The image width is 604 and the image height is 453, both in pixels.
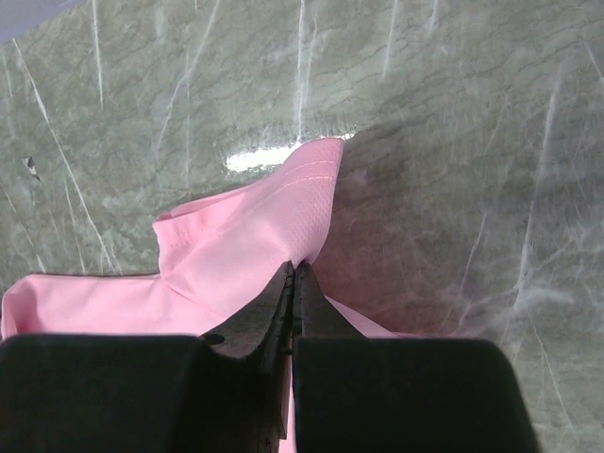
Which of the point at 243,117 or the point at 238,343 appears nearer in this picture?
the point at 238,343

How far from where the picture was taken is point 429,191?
0.573ft

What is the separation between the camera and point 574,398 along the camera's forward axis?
0.571ft

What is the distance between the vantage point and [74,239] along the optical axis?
30.4 centimetres

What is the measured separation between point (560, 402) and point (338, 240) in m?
0.133

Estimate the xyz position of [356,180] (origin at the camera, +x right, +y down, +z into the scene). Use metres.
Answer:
(0.024, -0.022, 0.189)

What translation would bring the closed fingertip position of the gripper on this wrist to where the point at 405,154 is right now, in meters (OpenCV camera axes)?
(0.050, -0.052, 0.026)

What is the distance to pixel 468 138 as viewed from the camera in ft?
0.530

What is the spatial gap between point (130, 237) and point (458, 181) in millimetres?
228

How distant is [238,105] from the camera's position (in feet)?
0.670

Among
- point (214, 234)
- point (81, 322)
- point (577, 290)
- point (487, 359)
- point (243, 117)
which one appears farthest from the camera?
point (81, 322)

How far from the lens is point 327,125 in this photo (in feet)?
0.612

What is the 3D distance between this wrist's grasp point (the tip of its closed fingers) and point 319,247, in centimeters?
1.4

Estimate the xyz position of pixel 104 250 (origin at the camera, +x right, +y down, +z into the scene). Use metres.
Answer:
(-0.162, 0.020, 0.291)

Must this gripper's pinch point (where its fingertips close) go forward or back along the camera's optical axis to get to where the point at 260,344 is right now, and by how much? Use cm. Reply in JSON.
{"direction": "back", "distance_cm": 7.9}

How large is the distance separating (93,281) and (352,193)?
23.8 cm

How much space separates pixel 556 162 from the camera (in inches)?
5.92

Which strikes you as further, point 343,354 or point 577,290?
point 577,290

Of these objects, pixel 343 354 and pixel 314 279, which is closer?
pixel 343 354

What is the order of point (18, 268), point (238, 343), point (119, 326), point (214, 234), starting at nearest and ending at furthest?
1. point (238, 343)
2. point (214, 234)
3. point (119, 326)
4. point (18, 268)

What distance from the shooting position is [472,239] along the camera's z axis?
17.3 centimetres

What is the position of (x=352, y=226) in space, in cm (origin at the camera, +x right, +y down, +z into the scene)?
(2.3, 0.1, 19.7)

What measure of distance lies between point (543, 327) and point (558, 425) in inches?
2.11

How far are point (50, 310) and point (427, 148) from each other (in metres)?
0.359

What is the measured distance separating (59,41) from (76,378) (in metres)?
0.295

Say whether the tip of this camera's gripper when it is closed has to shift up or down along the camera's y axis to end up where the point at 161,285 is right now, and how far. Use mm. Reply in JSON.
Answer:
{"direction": "down", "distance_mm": 26}

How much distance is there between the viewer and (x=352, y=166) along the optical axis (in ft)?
0.614
